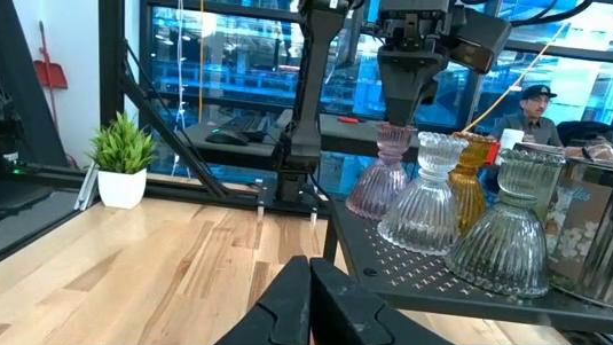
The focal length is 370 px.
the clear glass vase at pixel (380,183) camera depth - 36.7 cm
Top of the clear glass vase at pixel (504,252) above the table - 22.6 cm
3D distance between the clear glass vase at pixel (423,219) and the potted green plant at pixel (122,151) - 54.5 cm
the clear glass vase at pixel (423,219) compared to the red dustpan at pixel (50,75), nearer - The clear glass vase
